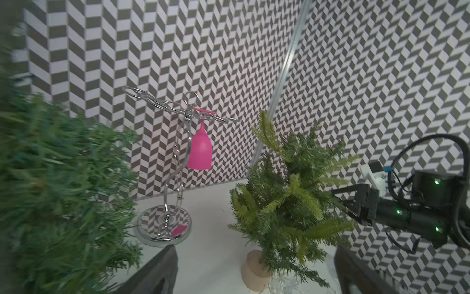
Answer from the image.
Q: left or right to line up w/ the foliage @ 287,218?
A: Right
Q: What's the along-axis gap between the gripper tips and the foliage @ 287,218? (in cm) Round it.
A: 16 cm
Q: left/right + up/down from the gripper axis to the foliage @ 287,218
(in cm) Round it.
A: Right 9 cm, then down 16 cm
